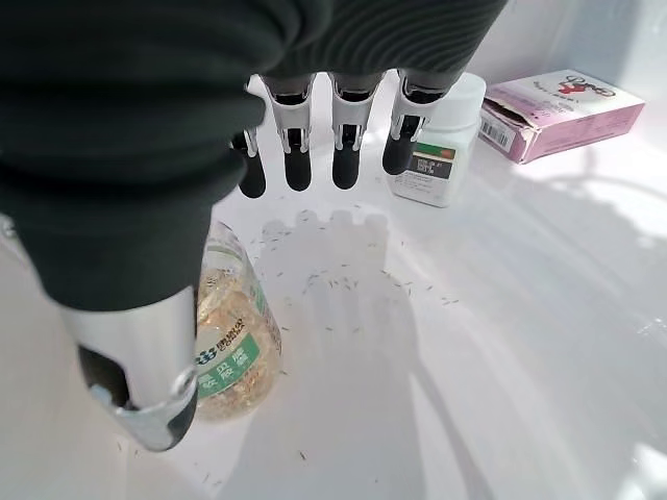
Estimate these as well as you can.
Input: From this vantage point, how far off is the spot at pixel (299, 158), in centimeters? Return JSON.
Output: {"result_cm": 13.9}
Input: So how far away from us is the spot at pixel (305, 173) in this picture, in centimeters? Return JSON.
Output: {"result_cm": 14.6}
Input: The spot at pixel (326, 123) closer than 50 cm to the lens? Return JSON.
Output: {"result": true}
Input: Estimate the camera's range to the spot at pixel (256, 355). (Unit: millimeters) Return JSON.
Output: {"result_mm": 122}
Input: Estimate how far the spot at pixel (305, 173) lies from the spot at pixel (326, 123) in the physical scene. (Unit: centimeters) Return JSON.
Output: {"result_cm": 11.1}
